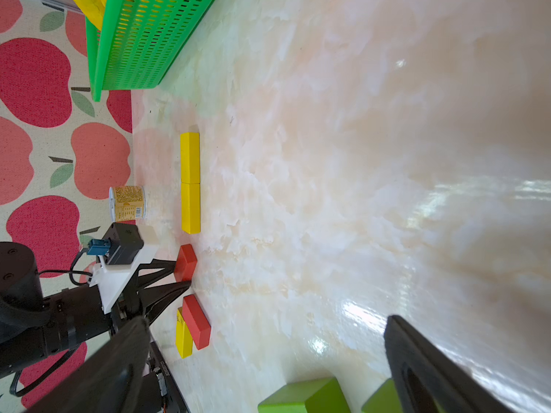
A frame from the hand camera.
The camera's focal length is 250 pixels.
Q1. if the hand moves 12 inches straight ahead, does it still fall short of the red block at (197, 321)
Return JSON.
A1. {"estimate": false}

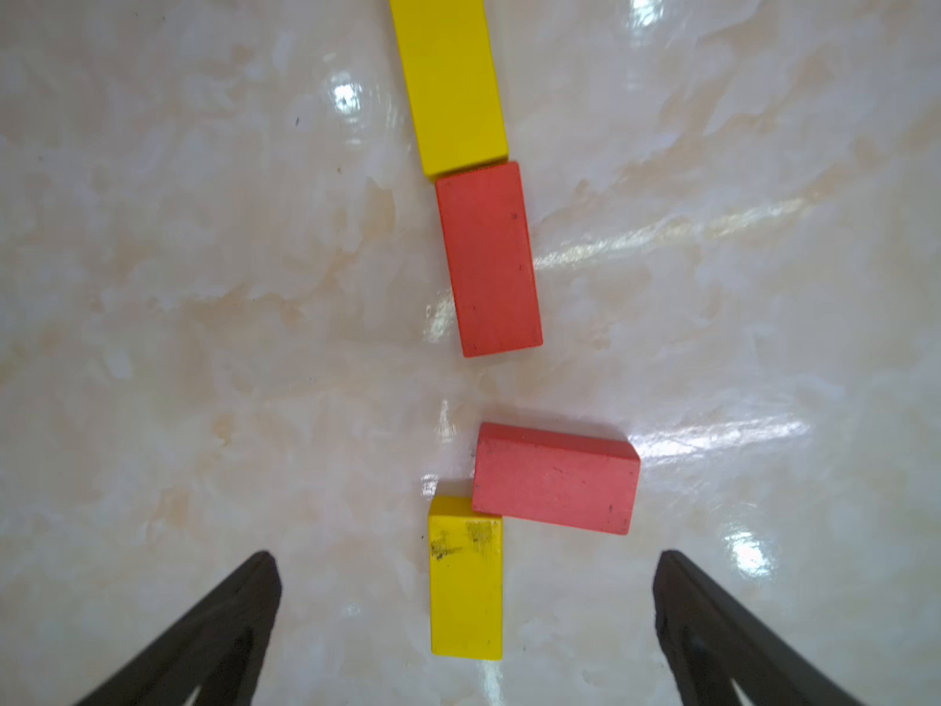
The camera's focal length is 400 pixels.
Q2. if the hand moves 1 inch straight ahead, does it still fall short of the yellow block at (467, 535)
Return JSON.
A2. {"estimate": true}

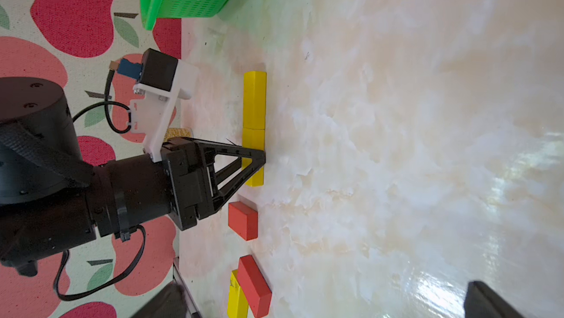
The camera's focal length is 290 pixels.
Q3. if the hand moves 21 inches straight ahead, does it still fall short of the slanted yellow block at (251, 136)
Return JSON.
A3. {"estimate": false}

